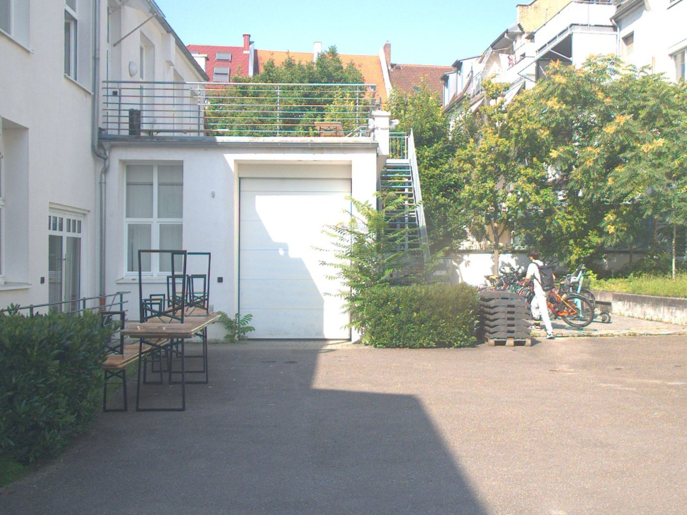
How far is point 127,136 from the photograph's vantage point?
17256 millimetres

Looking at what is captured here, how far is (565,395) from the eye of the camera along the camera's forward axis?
830 cm

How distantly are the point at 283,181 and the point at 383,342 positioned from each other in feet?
14.9

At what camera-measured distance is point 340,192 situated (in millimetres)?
15589

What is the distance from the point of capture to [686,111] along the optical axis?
2166 centimetres

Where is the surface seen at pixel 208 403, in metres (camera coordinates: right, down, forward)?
(-1.44, 1.48, 7.68)

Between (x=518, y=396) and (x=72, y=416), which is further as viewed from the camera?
(x=518, y=396)

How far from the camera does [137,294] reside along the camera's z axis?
14848 millimetres

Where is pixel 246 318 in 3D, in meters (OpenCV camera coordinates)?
(-2.09, 1.26, 15.47)

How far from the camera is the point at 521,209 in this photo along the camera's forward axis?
70.7ft

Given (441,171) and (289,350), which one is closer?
(289,350)

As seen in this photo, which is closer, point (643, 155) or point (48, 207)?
point (48, 207)

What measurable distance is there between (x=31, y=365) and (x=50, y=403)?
0.32 meters

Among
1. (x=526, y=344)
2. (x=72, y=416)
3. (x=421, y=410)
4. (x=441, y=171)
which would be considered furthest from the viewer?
(x=441, y=171)

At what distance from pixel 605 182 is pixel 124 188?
13.6 meters

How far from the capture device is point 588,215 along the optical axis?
22620 millimetres

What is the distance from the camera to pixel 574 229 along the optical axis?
21866 mm

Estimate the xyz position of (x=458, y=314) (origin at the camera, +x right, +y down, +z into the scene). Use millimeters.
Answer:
(2096, 998, 12906)

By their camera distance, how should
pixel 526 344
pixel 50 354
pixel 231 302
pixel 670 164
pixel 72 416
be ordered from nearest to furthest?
pixel 50 354 → pixel 72 416 → pixel 526 344 → pixel 231 302 → pixel 670 164

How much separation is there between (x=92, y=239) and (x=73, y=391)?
9.70 m

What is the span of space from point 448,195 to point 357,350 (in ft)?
48.6

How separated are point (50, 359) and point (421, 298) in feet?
28.1

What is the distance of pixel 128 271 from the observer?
1523 centimetres
